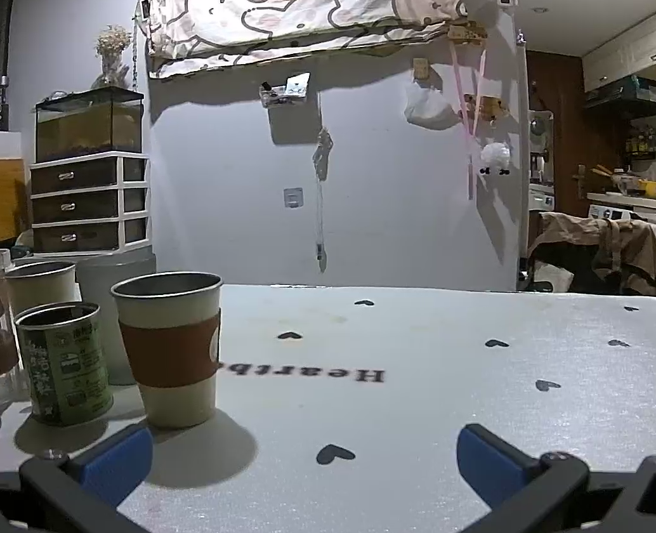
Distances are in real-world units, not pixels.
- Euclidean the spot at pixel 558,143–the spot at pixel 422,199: 2.41 m
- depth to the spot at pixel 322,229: 1.38 m
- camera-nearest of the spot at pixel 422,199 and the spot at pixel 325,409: the spot at pixel 325,409
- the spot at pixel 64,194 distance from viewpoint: 1.23 m
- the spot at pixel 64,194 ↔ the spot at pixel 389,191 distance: 0.95 m
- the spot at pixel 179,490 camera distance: 0.25 m
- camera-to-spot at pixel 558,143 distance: 3.11 m
